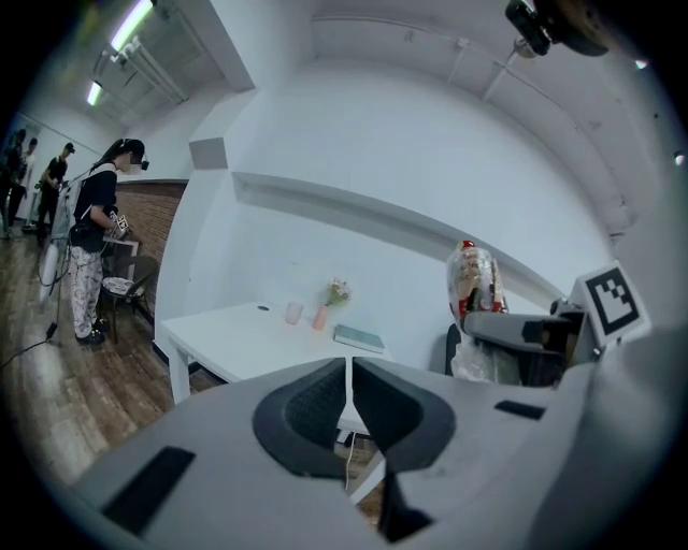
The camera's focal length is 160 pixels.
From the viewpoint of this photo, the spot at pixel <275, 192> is 0.960 meters away.
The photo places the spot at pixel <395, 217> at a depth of 0.897 meters.
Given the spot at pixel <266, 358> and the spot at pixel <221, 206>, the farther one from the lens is the spot at pixel <221, 206>.
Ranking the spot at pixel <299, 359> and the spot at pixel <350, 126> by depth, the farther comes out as the spot at pixel <350, 126>.
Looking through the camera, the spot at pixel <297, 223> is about 0.940 meters away.
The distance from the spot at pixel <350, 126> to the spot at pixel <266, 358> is 1.250 meters.
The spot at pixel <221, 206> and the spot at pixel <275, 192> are 0.367 meters apart.
